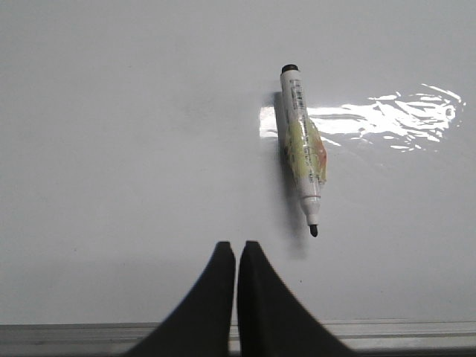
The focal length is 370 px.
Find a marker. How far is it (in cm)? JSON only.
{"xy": [305, 149], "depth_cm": 25.1}
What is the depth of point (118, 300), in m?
0.240
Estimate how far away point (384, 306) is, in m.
0.243
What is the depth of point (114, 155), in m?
0.275
